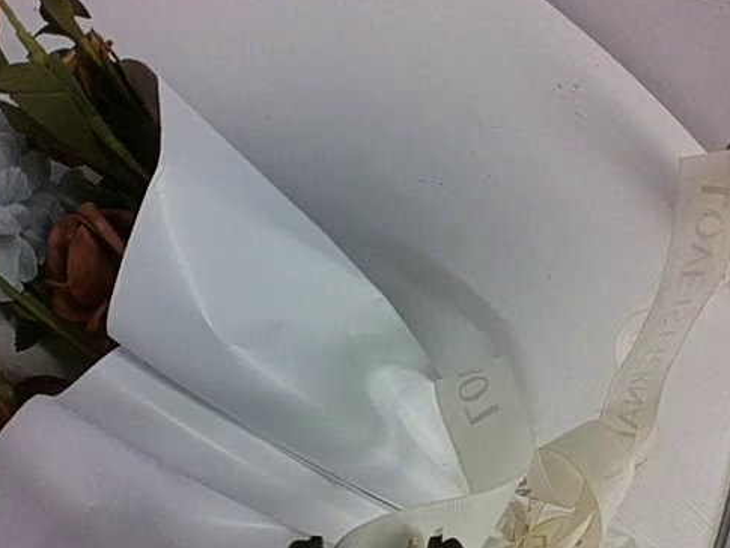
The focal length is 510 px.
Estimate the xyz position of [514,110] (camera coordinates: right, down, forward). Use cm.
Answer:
(11.7, -13.0, 38.1)

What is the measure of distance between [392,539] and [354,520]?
2.61 inches

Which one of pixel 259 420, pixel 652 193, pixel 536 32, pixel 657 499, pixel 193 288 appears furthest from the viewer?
pixel 536 32

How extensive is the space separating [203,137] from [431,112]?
25.2 cm

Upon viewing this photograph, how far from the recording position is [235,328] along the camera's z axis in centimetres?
11.4

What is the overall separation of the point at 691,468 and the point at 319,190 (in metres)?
0.309

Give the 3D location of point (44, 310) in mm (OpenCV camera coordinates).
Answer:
(-110, 11, 152)

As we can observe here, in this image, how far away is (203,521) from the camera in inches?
6.16

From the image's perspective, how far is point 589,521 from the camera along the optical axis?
16.8cm

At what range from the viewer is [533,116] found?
38.7 cm

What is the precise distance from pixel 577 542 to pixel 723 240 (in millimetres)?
122

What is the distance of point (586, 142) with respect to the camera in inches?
15.76

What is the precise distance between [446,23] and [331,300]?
36.1 cm

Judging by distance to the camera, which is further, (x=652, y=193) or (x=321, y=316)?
(x=652, y=193)

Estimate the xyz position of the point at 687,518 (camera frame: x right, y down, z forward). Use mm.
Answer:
(215, 162, 268)

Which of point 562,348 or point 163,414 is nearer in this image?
point 163,414

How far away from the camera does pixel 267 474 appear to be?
137 millimetres

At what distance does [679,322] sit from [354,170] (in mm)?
199

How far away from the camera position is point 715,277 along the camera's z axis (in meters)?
0.135

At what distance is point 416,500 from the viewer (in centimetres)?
14.6

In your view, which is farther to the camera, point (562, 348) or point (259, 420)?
point (562, 348)

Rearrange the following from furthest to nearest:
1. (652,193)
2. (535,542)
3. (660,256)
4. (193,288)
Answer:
(652,193) → (660,256) → (535,542) → (193,288)

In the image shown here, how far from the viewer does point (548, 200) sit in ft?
1.136
